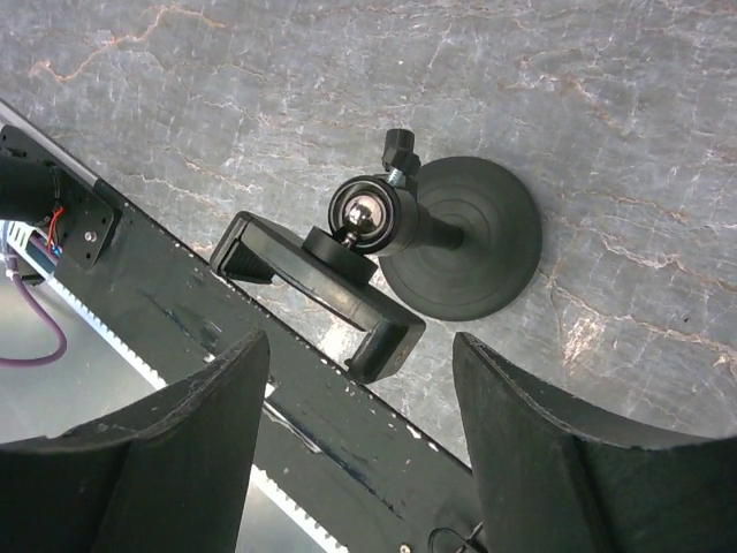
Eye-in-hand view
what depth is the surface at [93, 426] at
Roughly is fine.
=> 8 cm.
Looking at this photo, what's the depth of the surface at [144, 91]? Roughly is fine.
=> 42 cm.
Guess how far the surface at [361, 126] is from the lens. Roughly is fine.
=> 34 cm.
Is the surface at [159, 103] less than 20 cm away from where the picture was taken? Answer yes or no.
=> No.
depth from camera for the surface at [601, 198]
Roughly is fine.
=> 28 cm.
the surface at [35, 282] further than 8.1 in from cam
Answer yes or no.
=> Yes.
